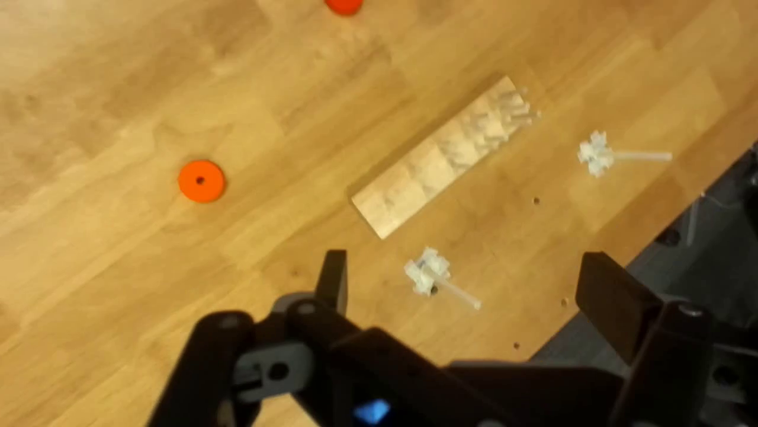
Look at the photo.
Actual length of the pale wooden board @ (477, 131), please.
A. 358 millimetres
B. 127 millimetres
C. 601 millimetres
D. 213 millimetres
D.
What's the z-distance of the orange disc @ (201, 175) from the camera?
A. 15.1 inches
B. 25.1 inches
A.
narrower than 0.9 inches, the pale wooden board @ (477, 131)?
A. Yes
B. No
B.
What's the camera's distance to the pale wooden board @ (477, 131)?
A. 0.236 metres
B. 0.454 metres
B.
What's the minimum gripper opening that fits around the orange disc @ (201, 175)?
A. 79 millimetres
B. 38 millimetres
B.
